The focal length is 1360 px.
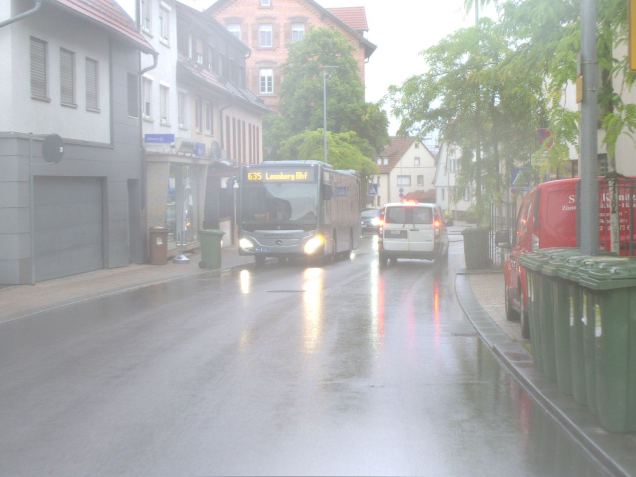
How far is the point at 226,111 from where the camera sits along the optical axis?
55.0 m

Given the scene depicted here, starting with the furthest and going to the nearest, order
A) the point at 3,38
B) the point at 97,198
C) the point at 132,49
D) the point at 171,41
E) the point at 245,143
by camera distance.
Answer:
the point at 245,143, the point at 171,41, the point at 132,49, the point at 97,198, the point at 3,38

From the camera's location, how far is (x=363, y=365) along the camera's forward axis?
44.7 ft

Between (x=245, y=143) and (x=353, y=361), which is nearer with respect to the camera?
(x=353, y=361)

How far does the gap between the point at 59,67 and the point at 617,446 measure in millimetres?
22231

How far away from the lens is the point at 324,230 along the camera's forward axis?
3915 centimetres

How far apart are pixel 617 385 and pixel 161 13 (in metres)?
34.0

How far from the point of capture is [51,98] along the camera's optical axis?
1112 inches

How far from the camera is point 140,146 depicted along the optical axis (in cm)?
3682

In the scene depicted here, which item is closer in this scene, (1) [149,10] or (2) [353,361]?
(2) [353,361]

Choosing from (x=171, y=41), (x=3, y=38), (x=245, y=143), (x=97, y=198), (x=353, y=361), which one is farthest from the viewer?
(x=245, y=143)

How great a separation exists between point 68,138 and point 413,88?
432 inches

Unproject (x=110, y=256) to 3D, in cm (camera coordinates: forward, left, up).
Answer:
(3399, 519, -46)

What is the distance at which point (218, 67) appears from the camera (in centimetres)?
5495

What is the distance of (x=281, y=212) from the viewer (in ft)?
130

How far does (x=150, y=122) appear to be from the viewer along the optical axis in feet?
125

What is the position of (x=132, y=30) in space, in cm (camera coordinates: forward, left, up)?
(3366, 458, 511)

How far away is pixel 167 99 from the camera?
137 feet

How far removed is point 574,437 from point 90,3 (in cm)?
2356

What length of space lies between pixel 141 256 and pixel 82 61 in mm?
8017

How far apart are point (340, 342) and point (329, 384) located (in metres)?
3.77

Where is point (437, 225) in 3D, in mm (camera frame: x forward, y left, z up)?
(39068, -3436, 377)
